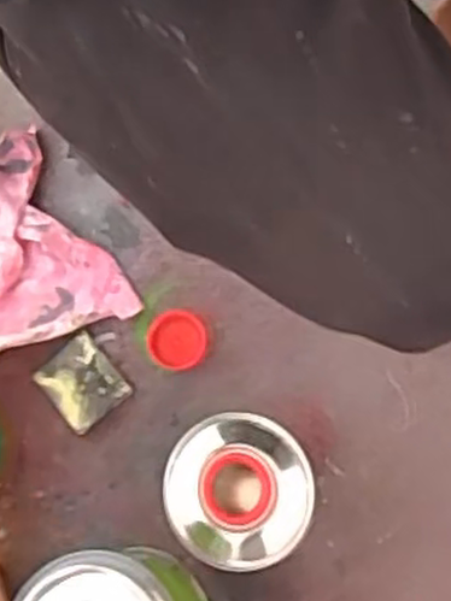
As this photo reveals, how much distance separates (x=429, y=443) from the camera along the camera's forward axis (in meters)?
0.659

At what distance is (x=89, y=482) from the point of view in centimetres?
66.4

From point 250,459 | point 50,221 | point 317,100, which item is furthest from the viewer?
point 50,221

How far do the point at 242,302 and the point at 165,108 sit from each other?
28.1 centimetres

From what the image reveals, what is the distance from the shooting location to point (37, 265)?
0.709m

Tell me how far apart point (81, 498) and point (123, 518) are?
4.2 centimetres

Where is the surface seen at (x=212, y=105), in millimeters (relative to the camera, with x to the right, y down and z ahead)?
(-6, -99, 422)

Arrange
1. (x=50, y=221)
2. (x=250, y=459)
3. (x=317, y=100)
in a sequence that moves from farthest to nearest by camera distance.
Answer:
1. (x=50, y=221)
2. (x=250, y=459)
3. (x=317, y=100)

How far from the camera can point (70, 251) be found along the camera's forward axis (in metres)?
0.710

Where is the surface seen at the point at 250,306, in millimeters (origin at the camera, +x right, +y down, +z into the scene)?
(19, 3, 689)

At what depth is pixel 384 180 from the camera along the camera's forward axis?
1.349 feet

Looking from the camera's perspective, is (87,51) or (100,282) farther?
(100,282)

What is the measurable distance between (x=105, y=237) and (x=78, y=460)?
0.183 m

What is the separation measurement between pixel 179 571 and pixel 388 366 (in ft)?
0.707

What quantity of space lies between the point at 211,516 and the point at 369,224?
0.885 ft

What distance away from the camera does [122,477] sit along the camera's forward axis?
2.190 feet

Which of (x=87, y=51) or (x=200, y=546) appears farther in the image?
(x=200, y=546)

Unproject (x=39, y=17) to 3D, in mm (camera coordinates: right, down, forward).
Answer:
(-98, -149, 427)

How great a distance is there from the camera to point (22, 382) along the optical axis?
0.714 metres

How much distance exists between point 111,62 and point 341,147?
0.419 ft

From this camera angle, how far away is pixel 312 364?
668mm

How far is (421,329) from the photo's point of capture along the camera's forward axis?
431mm
